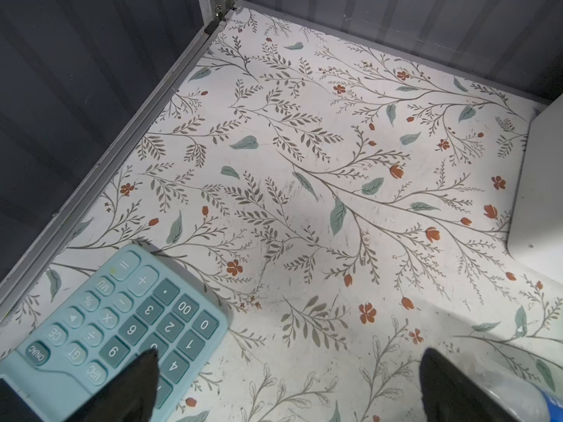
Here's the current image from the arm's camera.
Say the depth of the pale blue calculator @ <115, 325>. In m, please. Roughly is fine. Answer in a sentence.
In camera coordinates, the pale blue calculator @ <115, 325> has a depth of 0.21 m.
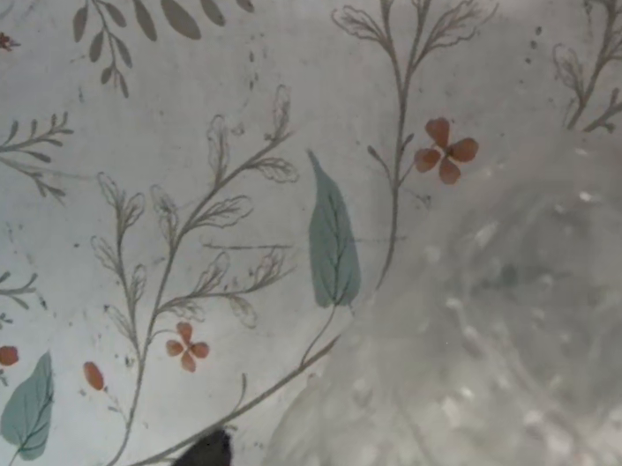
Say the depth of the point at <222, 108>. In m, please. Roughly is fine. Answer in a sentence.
In camera coordinates, the point at <222, 108> has a depth of 0.16 m.
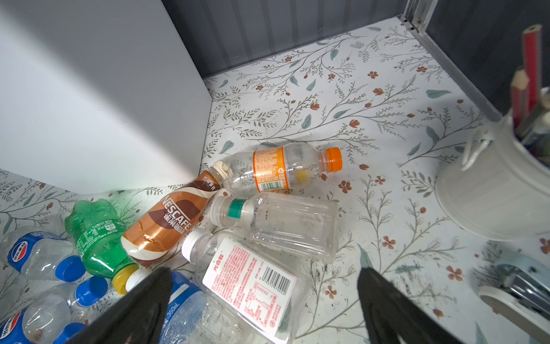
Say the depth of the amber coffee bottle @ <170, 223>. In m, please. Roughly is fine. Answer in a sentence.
In camera coordinates, the amber coffee bottle @ <170, 223> has a depth of 0.25 m.
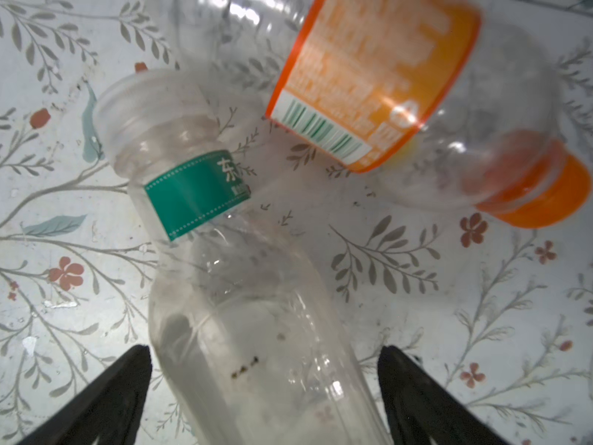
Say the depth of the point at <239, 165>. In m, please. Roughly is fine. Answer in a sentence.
In camera coordinates, the point at <239, 165> has a depth of 0.12 m.
